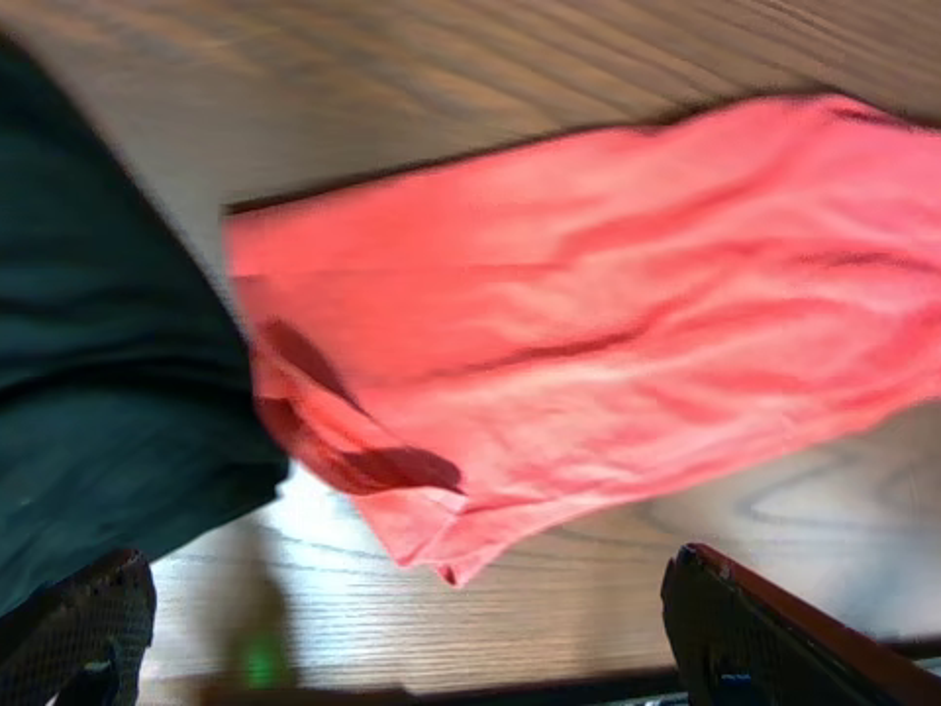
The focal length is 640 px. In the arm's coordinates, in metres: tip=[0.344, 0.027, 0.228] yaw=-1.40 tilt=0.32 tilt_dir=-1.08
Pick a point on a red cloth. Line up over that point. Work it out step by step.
Red cloth: pixel (573, 320)
Spot straight below the gripper: (261, 256)
Offset right in the image ≈ 0.175 m
Offset up in the image ≈ -0.048 m
Image right, in the arm's axes = (cos(yaw), sin(yaw)) = (cos(-1.40), sin(-1.40)) = (0.170, -0.985)
Image up, in the arm's axes = (-sin(yaw), cos(yaw)) = (0.985, 0.170)
Move = offset right × image right + offset up × image up = 0.175 × (0.170, -0.985) + (-0.048) × (0.985, 0.170) = (-0.018, -0.181) m
Goal = tip + move = (0.344, 0.027) + (-0.018, -0.181) = (0.326, -0.154) m
Length of the move = √((-0.018)² + (-0.181)²) = 0.182 m
Lined up before moving (within 0.02 m)? 0.182 ≥ 0.02, so no
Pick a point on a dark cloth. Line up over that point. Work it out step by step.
Dark cloth: pixel (20, 432)
Spot straight below the gripper: (261, 256)
Offset right in the image ≈ -0.118 m
Offset up in the image ≈ -0.076 m
Image right, in the arm's axes = (cos(yaw), sin(yaw)) = (cos(-1.40), sin(-1.40)) = (0.170, -0.985)
Image up, in the arm's axes = (-sin(yaw), cos(yaw)) = (0.985, 0.170)
Move = offset right × image right + offset up × image up = -0.118 × (0.170, -0.985) + (-0.076) × (0.985, 0.170) = (-0.095, 0.103) m
Goal = tip + move = (0.344, 0.027) + (-0.095, 0.103) = (0.249, 0.130) m
Length of the move = √((-0.095)² + 0.103²) = 0.140 m
Lined up before moving (within 0.02 m)? 0.140 ≥ 0.02, so no
